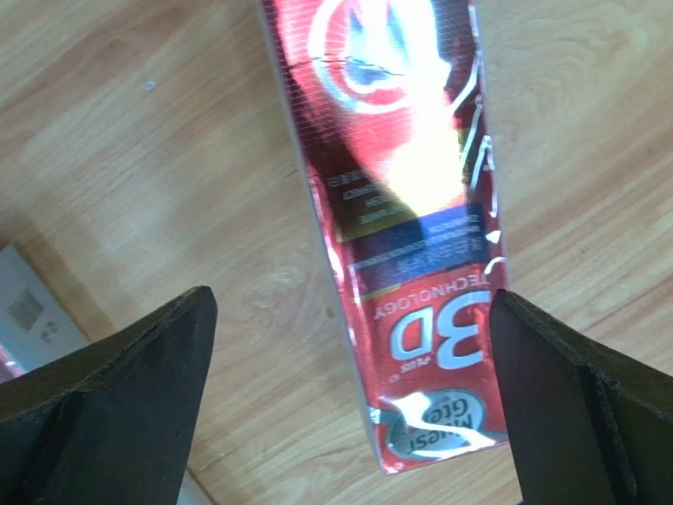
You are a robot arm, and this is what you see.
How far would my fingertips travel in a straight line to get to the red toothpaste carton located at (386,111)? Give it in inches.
~2.1in
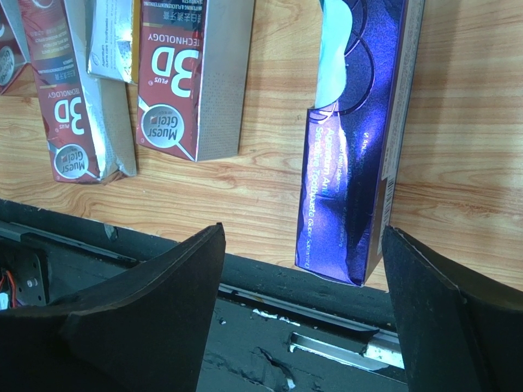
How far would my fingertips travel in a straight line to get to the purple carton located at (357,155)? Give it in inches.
~1.7in
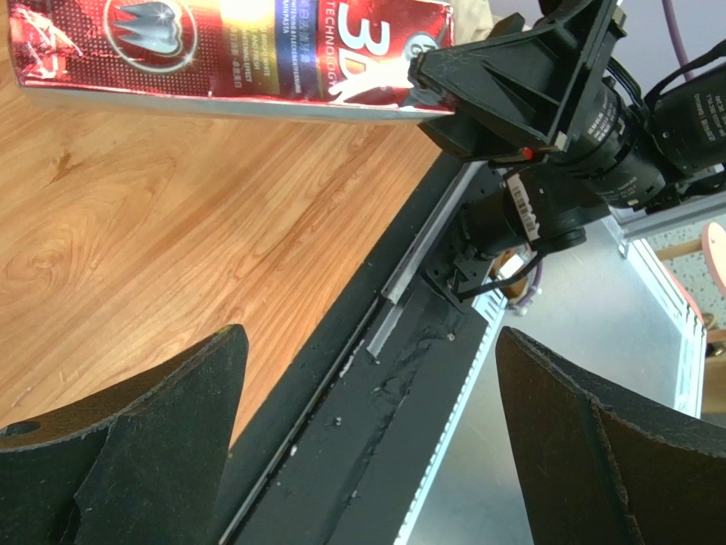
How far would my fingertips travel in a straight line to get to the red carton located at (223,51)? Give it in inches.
~5.9in
